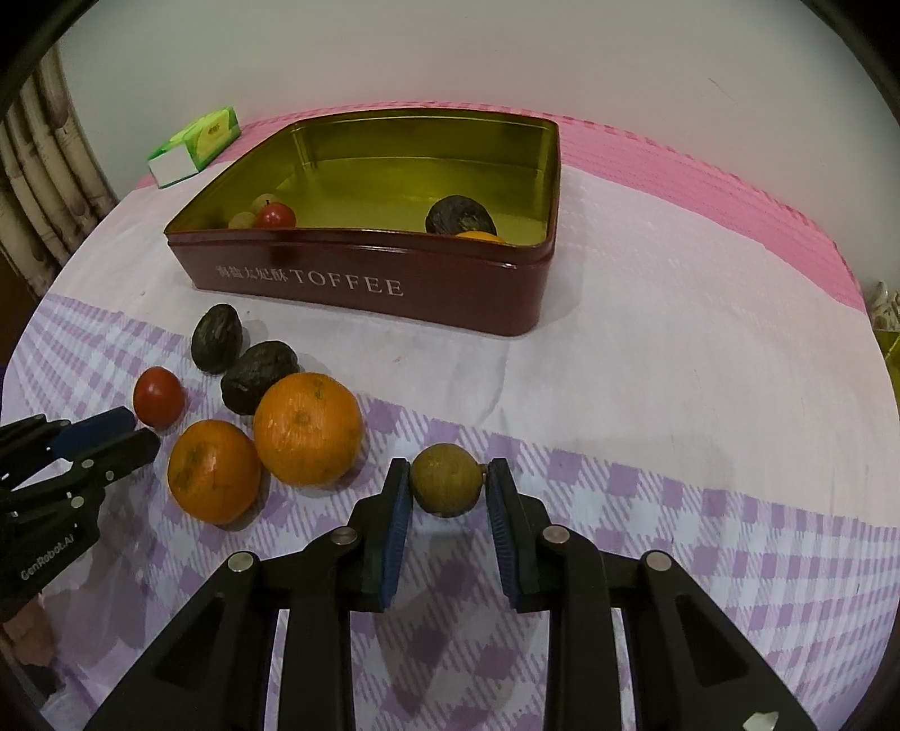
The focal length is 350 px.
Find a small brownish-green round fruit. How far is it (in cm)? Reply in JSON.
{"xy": [446, 478], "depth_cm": 10.8}
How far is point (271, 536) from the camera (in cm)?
11.7
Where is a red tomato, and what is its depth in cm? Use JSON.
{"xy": [158, 396], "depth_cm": 12.7}
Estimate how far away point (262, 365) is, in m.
0.12
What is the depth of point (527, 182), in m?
0.23
